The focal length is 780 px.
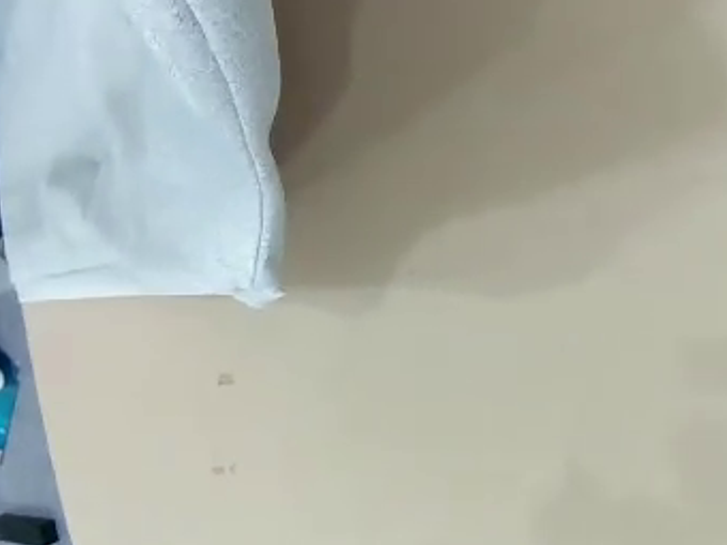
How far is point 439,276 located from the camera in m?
0.38

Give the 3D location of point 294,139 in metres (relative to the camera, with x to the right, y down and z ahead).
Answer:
(-0.038, -0.071, 0.411)

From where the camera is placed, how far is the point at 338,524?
420 millimetres

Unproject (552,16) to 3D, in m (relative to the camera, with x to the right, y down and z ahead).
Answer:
(0.086, -0.121, 0.340)

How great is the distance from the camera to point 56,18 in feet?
1.61

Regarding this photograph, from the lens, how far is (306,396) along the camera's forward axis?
0.42 meters

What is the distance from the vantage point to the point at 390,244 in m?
0.39

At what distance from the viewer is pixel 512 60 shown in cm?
35.1

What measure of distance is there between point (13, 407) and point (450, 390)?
6.097 feet

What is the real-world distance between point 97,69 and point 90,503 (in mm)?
302

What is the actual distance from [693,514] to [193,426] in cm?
29.4

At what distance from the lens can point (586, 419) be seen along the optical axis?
34.8 centimetres

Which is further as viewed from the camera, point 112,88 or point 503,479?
point 112,88

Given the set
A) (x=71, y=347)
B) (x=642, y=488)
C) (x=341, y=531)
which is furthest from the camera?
(x=71, y=347)

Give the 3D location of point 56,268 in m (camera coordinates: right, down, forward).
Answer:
(-0.214, -0.006, 0.511)

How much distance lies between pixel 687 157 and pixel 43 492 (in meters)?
1.98

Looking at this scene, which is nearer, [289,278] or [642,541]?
[642,541]

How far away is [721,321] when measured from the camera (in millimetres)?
315

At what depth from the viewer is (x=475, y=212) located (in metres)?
0.37

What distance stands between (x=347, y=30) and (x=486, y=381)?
0.633 ft

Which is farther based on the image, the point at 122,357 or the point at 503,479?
the point at 122,357

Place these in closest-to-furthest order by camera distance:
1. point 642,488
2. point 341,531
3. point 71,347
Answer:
point 642,488 < point 341,531 < point 71,347

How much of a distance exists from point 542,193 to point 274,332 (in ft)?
0.55
